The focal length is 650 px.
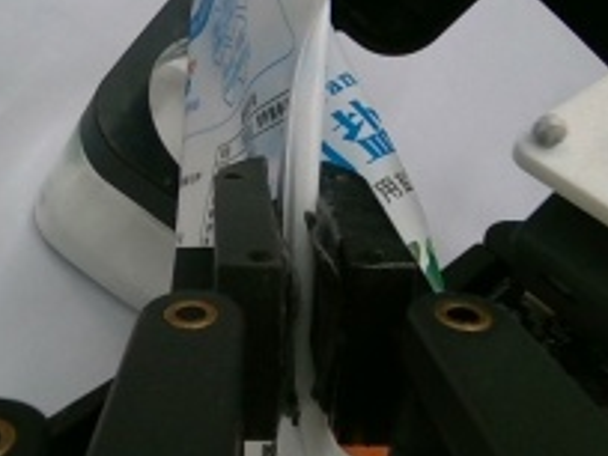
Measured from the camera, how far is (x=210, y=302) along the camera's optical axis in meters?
0.07

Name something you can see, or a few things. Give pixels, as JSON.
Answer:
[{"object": "printed pouch", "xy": [257, 40]}]

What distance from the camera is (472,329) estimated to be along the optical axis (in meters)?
0.07

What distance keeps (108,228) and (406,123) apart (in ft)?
0.67

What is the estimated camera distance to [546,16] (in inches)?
19.11

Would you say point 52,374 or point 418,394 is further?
point 52,374

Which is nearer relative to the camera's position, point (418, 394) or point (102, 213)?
point (418, 394)

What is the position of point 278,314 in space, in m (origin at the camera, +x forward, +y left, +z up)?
(0.082, 0.003, -0.011)

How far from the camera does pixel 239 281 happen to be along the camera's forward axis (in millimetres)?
80

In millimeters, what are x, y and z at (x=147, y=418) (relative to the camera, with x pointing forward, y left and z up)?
(57, 14, -17)

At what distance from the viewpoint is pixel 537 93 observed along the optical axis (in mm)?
438

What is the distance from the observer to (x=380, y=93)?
35.2cm

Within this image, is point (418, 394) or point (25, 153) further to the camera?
point (25, 153)

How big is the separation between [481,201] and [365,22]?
181 mm

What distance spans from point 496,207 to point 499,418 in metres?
0.32

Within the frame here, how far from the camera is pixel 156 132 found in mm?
168

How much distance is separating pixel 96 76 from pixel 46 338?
11.2 cm

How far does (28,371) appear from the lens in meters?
0.20
